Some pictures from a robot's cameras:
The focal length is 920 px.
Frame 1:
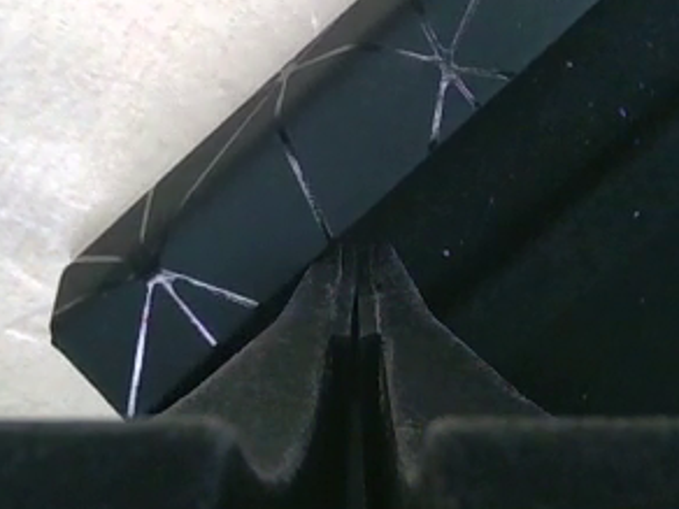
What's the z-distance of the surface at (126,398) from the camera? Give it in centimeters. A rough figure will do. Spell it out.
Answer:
fifteen centimetres
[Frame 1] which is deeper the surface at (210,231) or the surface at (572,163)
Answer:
the surface at (572,163)
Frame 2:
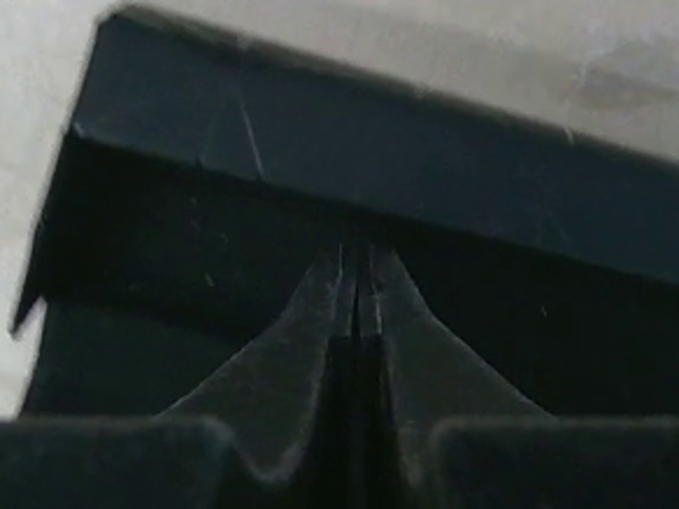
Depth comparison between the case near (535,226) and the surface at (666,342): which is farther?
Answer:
the surface at (666,342)
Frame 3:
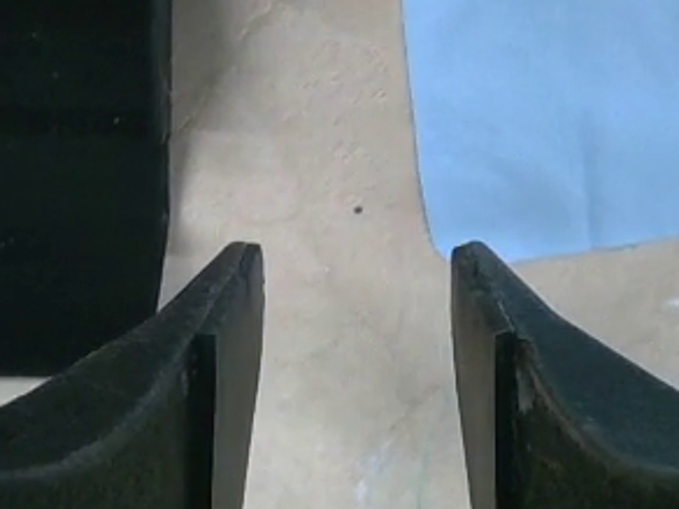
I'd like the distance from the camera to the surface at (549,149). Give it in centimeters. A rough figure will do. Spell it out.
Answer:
twenty-two centimetres
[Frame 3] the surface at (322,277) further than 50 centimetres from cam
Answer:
nope
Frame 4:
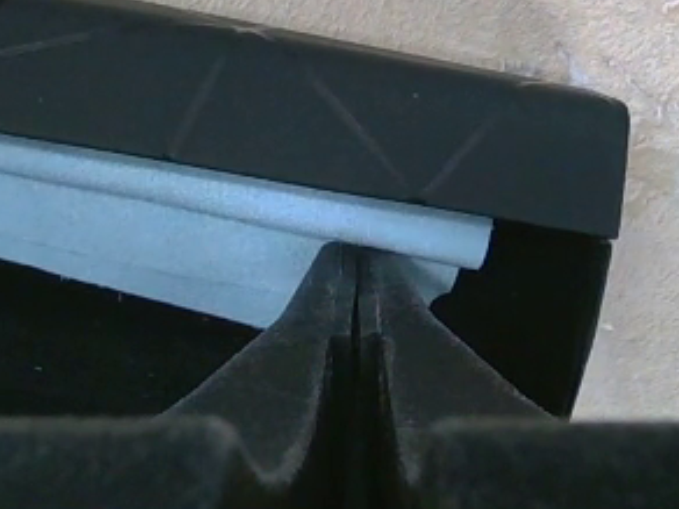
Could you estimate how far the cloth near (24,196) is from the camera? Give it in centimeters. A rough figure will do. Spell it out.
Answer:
fifteen centimetres
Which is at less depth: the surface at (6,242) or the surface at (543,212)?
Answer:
the surface at (543,212)
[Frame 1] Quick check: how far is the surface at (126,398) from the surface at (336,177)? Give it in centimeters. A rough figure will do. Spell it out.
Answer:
five centimetres
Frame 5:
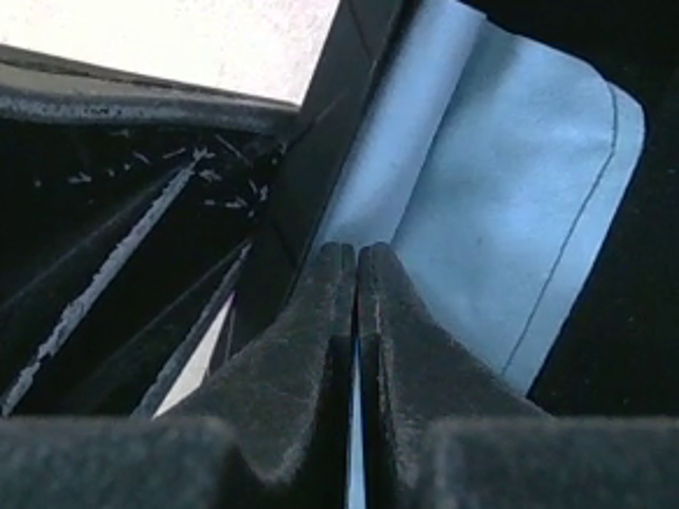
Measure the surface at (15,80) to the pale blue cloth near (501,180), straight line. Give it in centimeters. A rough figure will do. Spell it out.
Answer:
seven centimetres
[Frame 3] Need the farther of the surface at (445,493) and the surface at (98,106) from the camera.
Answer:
the surface at (445,493)
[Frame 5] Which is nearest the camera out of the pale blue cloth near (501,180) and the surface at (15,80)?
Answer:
the surface at (15,80)
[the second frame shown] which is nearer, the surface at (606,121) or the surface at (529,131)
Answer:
the surface at (529,131)
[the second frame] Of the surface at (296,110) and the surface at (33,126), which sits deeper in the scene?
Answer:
the surface at (33,126)
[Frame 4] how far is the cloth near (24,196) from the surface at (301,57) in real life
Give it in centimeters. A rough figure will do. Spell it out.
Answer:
six centimetres
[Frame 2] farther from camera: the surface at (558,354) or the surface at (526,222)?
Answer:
the surface at (558,354)
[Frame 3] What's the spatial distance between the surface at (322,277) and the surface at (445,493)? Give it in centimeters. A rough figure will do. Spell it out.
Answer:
seven centimetres
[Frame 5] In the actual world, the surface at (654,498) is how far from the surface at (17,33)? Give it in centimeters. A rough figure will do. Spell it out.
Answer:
twenty-four centimetres
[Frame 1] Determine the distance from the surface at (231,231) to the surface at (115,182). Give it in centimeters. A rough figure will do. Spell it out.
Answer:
three centimetres
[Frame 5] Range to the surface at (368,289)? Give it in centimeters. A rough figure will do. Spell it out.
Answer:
twelve centimetres
